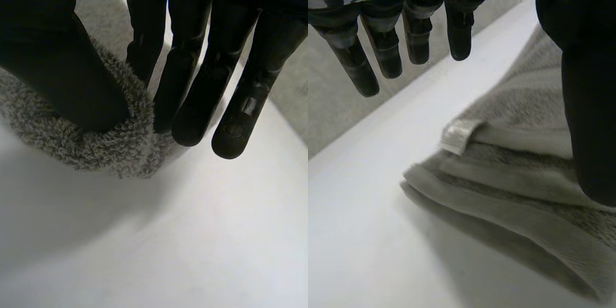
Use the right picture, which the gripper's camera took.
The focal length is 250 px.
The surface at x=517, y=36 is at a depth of 62.6 centimeters.
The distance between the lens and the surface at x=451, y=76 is 60.8 centimeters.
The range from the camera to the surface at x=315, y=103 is 58.6 centimeters.
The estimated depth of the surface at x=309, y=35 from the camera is 55.0 centimeters.
